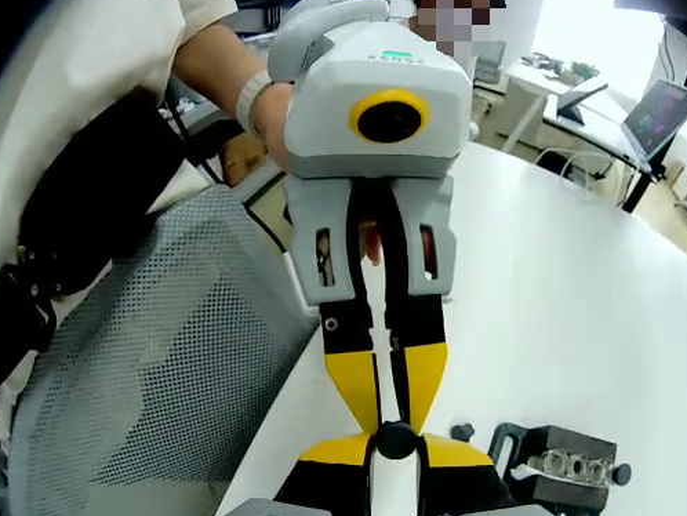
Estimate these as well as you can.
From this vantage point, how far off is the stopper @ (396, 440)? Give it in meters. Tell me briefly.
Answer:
The stopper @ (396, 440) appears at a camera distance of 0.105 metres.
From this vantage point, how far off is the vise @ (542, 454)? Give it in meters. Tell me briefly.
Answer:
The vise @ (542, 454) appears at a camera distance of 0.139 metres.
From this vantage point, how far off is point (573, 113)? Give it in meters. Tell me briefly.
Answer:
Point (573, 113) appears at a camera distance of 0.436 metres.
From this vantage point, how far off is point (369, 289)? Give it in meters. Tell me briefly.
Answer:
Point (369, 289) appears at a camera distance of 0.297 metres.
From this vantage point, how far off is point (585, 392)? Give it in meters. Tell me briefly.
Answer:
Point (585, 392) appears at a camera distance of 0.194 metres.
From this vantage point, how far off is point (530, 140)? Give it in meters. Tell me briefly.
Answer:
Point (530, 140) appears at a camera distance of 1.981 metres.
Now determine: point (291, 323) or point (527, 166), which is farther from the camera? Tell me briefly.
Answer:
Of the two, point (291, 323) and point (527, 166), the farther is point (527, 166).
